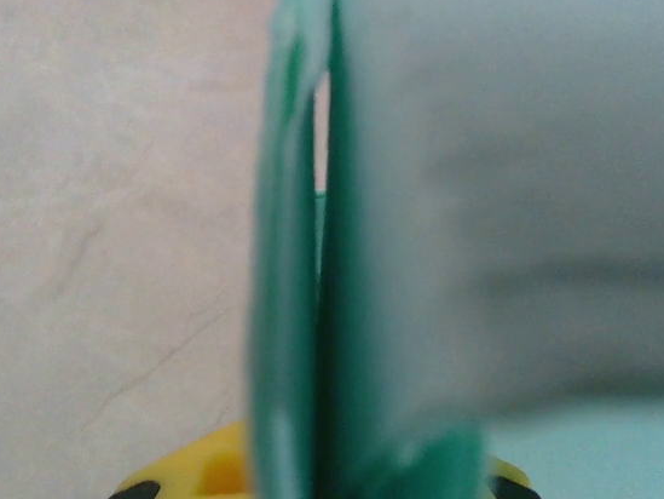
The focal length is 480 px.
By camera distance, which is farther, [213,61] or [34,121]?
[213,61]

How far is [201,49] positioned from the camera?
12.08 inches

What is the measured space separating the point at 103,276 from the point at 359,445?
15.0 centimetres

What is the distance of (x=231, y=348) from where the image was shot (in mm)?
195

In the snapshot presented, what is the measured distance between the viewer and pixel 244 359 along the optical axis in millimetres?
195

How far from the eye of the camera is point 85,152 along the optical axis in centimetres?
21.7

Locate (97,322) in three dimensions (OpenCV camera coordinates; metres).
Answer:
(-0.088, 0.028, 0.175)

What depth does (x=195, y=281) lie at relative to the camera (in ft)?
0.672

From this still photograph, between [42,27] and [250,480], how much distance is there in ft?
0.918

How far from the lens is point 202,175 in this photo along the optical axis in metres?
0.243

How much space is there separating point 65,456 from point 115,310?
2.13 inches

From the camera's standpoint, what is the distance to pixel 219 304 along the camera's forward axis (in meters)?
0.204

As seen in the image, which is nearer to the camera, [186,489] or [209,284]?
[186,489]

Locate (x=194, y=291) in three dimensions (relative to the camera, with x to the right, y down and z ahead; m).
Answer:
(-0.059, 0.018, 0.202)

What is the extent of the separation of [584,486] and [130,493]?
4.82 inches

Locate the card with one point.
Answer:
[420,235]

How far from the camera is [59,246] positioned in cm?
18.5

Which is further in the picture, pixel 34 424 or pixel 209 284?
pixel 209 284
